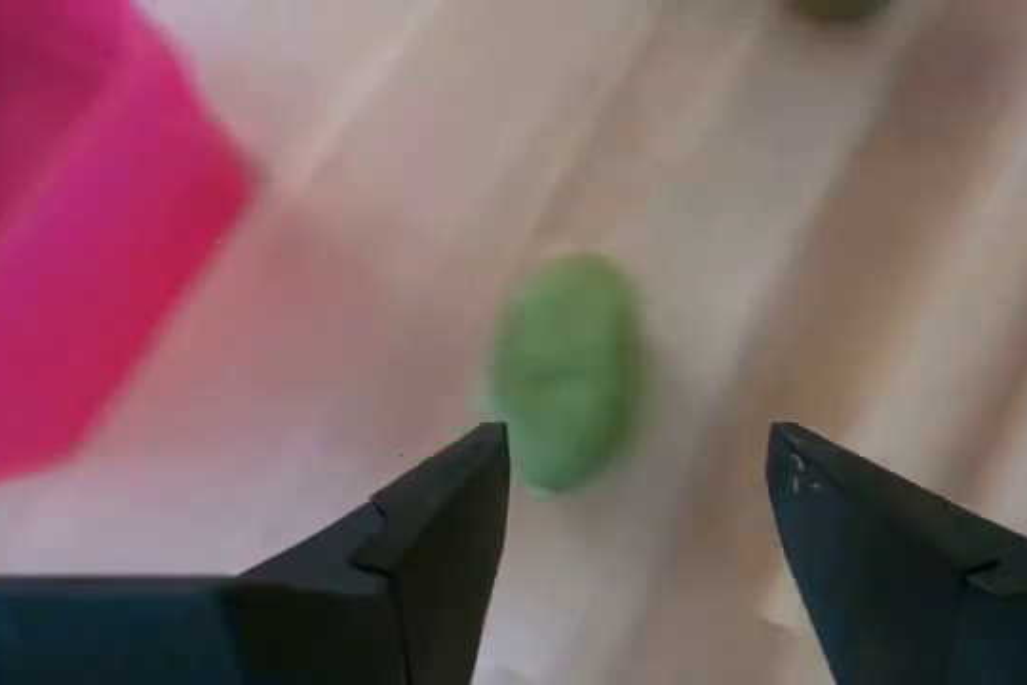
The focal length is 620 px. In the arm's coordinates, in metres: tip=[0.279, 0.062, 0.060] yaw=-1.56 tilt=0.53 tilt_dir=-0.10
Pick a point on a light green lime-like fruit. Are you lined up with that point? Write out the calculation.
Light green lime-like fruit: at (567, 364)
Spot straight below the gripper: (618, 455)
Gap right in the image ≈ -0.014 m
Gap up in the image ≈ 0.021 m
Image right, in the arm's axes = (cos(yaw), sin(yaw)) = (cos(-1.56), sin(-1.56)) = (0.011, -1.000)
Image up, in the arm's axes = (-sin(yaw), cos(yaw)) = (1.000, 0.011)
Move = gap right × image right + gap up × image up = -0.014 × (0.011, -1.000) + 0.021 × (1.000, 0.011) = (0.021, 0.014) m
New position = tip + move = (0.279, 0.062) + (0.021, 0.014) = (0.300, 0.076) m
Distance to move = √(0.021² + 0.014²) = 0.025 m
Lined up (within 0.02 m)? 0.025 ≥ 0.02, so no
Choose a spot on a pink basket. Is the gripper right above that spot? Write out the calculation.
Pink basket: at (115, 177)
Spot straight below the gripper: (618, 455)
Gap right in the image ≈ -0.111 m
Gap up in the image ≈ 0.059 m
Image right, in the arm's axes = (cos(yaw), sin(yaw)) = (cos(-1.56), sin(-1.56)) = (0.011, -1.000)
Image up, in the arm's axes = (-sin(yaw), cos(yaw)) = (1.000, 0.011)
Move = gap right × image right + gap up × image up = -0.111 × (0.011, -1.000) + 0.059 × (1.000, 0.011) = (0.058, 0.112) m
New position = tip + move = (0.279, 0.062) + (0.058, 0.112) = (0.337, 0.174) m
Distance to move = √(0.058² + 0.112²) = 0.126 m
Lined up (within 0.02 m)? 0.126 ≥ 0.02, so no
